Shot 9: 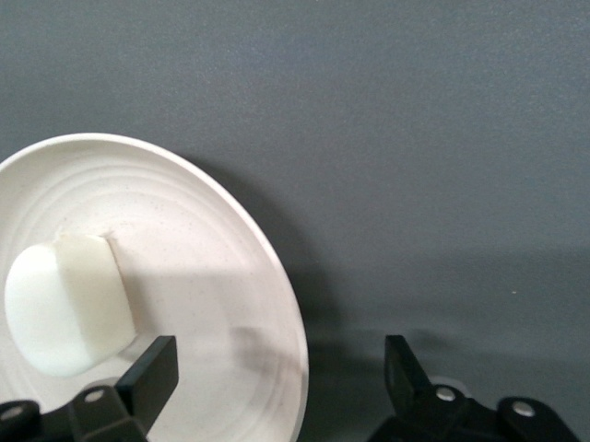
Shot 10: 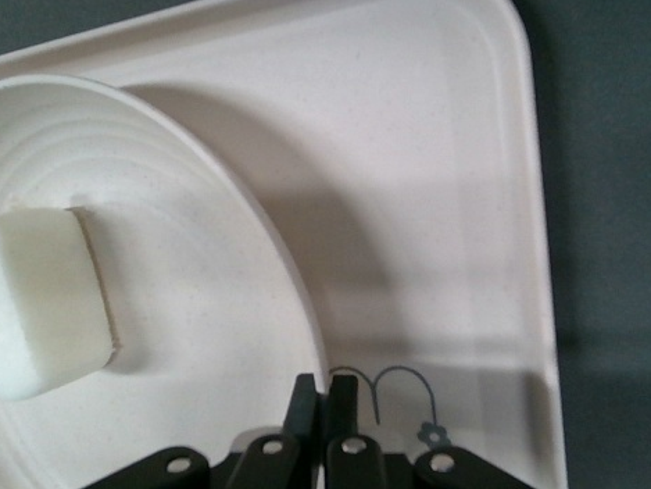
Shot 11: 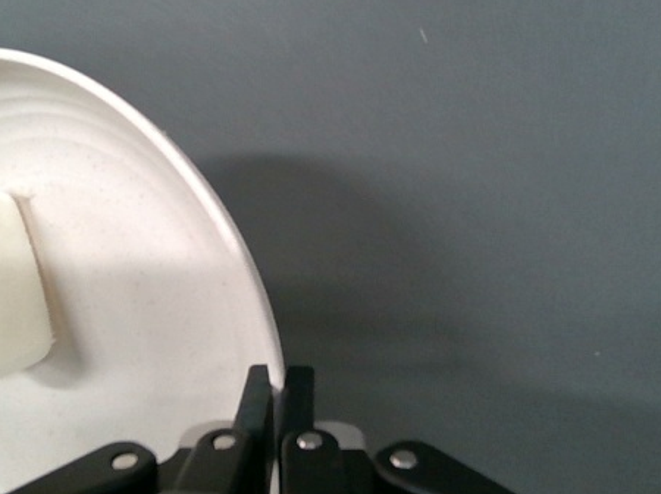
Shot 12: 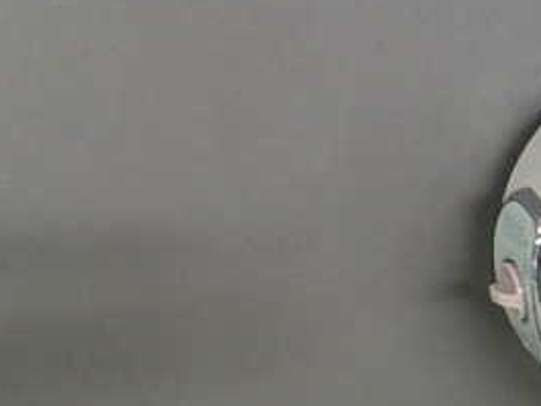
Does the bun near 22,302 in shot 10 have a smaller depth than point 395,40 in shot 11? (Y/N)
Y
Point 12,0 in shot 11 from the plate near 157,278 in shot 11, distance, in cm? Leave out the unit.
19
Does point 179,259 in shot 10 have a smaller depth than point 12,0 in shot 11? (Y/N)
Y
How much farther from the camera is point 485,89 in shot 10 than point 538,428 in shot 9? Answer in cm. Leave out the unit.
5
